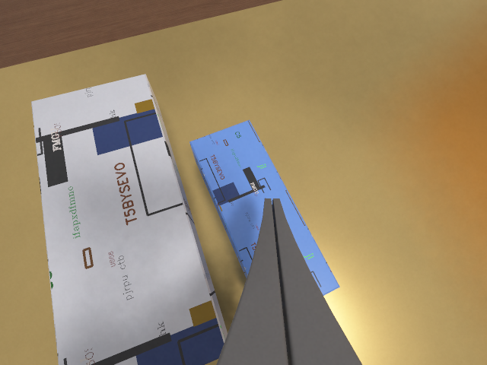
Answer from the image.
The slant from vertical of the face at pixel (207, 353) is 90 degrees.
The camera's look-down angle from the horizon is 69 degrees.
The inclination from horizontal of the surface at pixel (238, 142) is 0 degrees.
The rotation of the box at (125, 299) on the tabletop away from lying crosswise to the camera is 70 degrees.
